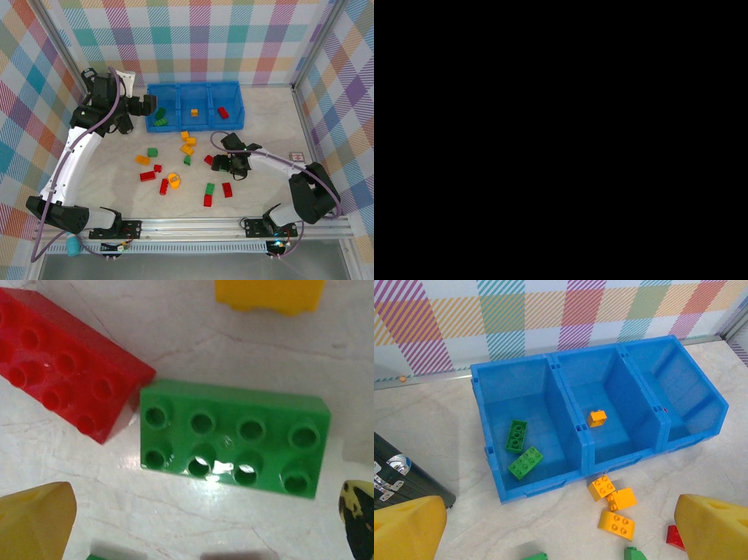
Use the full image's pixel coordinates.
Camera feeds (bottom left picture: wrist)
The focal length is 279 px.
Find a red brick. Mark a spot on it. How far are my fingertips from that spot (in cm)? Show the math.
Where the fingertips would meet: at (206, 496), depth ≈ 9.3 cm
Red brick: at (57, 380), depth ≈ 10.5 cm
Forward = object depth - fingertip depth = 10.5 - 9.3 = 1.2 cm
Right of the fingertips ≈ -5.6 cm
Down from the fingertips ≈ -3.9 cm
Distance = √(forward² + right² + down²) = √(1.2² + (-5.6)² + (-3.9)²) = 6.9 cm
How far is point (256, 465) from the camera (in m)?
0.092
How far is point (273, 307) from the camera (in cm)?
8.6
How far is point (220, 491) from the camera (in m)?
0.122
